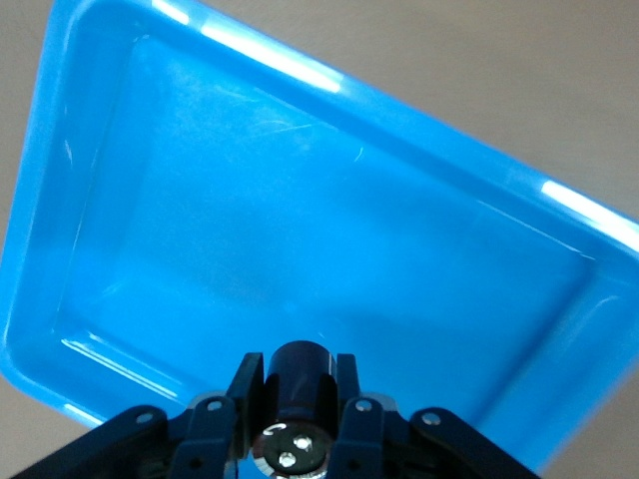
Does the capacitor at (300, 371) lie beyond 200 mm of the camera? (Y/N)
N.
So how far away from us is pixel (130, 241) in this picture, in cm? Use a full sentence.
The z-distance from the camera to pixel (130, 241) is 24.1 cm.
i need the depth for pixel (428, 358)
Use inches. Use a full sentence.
From the lens, pixel (428, 358) is about 9.3 in away.
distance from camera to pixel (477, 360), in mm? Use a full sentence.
The distance from the camera to pixel (477, 360) is 232 mm.
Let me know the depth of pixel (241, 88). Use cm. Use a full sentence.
The distance from the camera to pixel (241, 88) is 20.6 cm.
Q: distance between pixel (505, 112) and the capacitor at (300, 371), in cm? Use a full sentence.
The actual distance between pixel (505, 112) and the capacitor at (300, 371) is close to 15.9 cm.
